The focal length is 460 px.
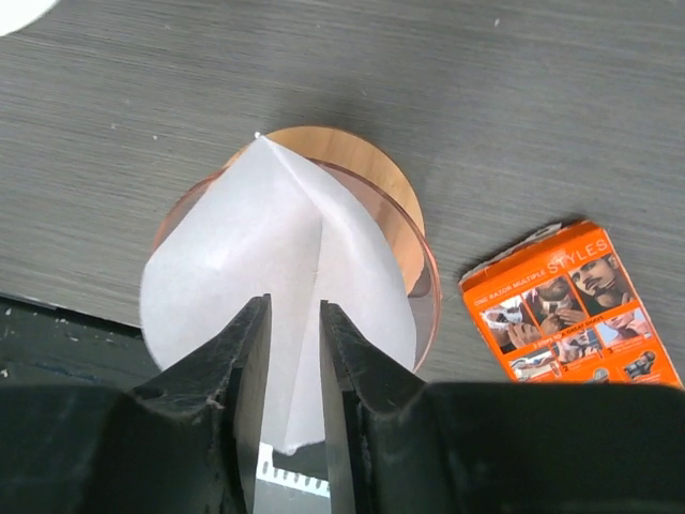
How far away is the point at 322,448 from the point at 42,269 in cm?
30.3

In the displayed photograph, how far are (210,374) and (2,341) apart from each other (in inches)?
18.29

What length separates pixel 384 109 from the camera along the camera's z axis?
0.323 metres

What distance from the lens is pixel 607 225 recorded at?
33.8cm

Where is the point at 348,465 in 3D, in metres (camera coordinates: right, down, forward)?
(0.001, 0.030, 0.066)

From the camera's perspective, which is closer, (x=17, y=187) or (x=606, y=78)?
(x=606, y=78)

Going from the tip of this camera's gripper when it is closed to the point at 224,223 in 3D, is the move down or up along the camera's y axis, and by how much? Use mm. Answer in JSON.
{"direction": "up", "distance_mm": 29}

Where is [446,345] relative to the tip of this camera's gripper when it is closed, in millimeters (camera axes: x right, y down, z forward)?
(100, 54, 234)

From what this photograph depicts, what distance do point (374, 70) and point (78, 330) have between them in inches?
13.57

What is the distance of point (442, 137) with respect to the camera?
32.7 centimetres

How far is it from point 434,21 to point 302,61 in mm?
89

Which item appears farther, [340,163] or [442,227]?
[442,227]

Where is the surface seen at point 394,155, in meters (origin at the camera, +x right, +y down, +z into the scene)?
(0.036, -0.072, 0.333)

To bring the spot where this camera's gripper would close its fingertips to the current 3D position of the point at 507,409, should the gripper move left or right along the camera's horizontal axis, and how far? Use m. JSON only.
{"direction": "right", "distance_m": 0.028}

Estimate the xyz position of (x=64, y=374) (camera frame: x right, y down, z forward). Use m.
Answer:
(-0.272, 0.115, 0.428)

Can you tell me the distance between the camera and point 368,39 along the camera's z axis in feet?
1.010

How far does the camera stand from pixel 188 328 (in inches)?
6.45

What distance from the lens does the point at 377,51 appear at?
12.22 inches

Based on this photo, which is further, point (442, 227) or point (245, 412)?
point (442, 227)

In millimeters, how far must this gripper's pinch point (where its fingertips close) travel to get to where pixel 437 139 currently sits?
219

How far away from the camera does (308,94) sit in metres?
0.324

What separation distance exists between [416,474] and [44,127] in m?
0.410

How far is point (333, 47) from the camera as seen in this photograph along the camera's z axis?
31.2cm

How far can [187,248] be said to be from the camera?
0.519ft

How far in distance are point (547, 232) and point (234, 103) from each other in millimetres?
240

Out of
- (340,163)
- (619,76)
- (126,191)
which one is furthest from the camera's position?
(126,191)

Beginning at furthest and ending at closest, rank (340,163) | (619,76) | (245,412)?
1. (619,76)
2. (340,163)
3. (245,412)
